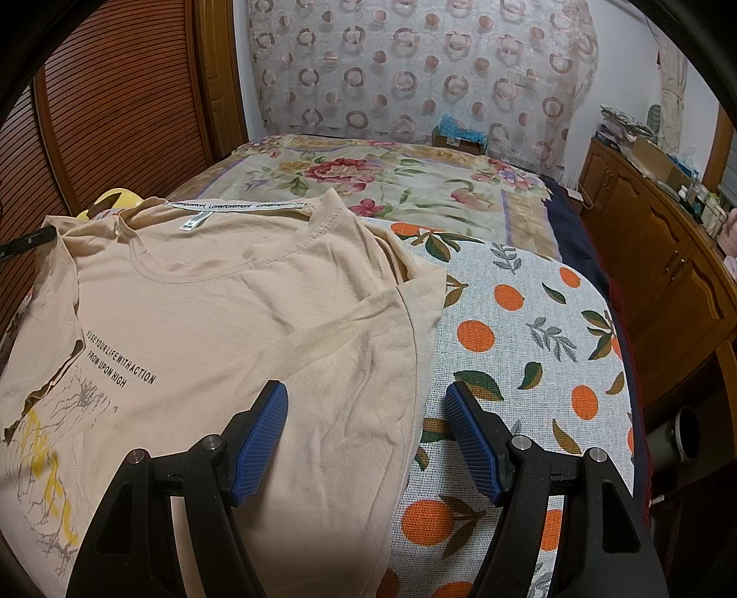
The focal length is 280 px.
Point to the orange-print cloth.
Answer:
[529,331]

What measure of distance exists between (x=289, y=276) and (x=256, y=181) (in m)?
0.895

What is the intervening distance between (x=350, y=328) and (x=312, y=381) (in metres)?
0.036

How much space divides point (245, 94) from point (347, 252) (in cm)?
215.7

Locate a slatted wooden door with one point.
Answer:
(115, 115)

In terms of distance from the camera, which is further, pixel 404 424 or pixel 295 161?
pixel 295 161

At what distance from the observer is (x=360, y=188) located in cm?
81.9

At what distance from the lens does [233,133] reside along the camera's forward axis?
4.956 ft

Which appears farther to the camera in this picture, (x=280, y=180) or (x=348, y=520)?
(x=280, y=180)

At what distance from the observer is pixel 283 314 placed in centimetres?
16.7

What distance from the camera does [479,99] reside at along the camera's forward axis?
124.9 centimetres

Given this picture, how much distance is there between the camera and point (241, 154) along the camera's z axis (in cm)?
103.6

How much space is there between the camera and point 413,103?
1.382 metres

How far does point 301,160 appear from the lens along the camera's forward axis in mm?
998

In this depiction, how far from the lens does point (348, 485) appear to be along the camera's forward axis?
100mm

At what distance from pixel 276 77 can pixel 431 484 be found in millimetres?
2160

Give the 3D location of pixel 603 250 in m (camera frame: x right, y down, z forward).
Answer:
(1.329, -0.349, 1.185)

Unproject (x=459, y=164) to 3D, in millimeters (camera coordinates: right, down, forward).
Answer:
(350, -569, 959)

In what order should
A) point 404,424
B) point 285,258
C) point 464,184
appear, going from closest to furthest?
point 404,424 < point 285,258 < point 464,184
